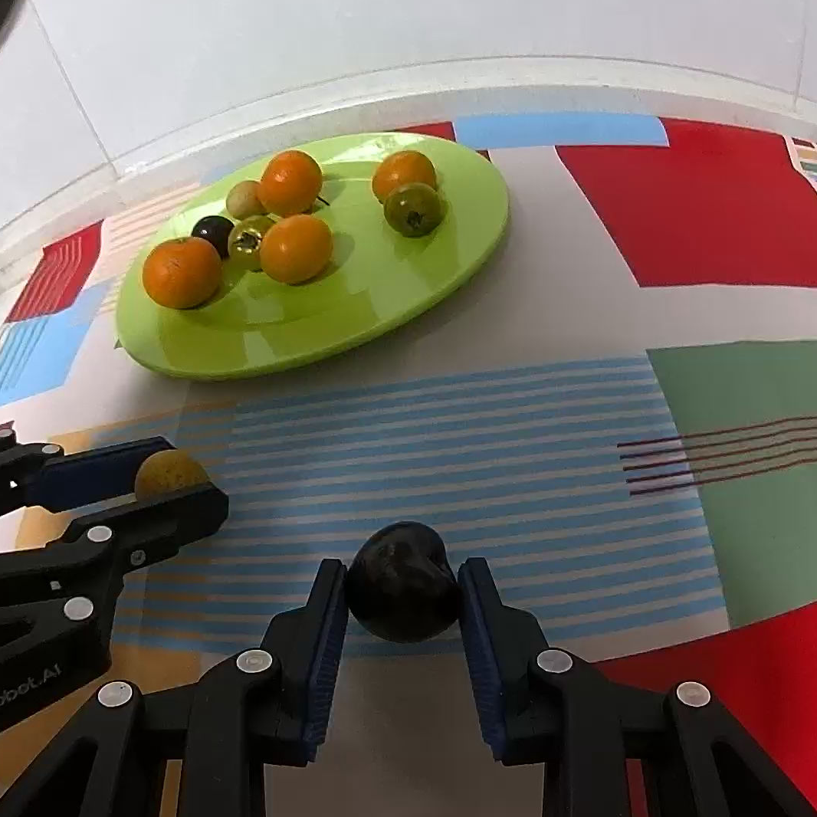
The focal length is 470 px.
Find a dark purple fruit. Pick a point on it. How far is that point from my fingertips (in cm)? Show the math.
Where the fingertips would meet: pixel (406, 575), depth ≈ 12.9 cm
Dark purple fruit: pixel (401, 593), depth ≈ 10.4 cm
Ahead = object depth - fingertip depth = 10.4 - 12.9 = -2.5 cm
Right of the fingertips ≈ -0.1 cm
Down from the fingertips ≈ -0.3 cm
Distance = sqrt(ahead^2 + right^2 + down^2) = sqrt((-2.5)^2 + (-0.1)^2 + (-0.3)^2) = 2.5 cm
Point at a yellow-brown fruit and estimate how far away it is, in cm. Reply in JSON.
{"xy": [170, 474], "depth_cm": 13.6}
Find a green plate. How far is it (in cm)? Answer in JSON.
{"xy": [319, 333], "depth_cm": 17.6}
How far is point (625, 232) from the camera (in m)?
0.205
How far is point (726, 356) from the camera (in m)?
0.158
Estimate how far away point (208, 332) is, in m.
0.200
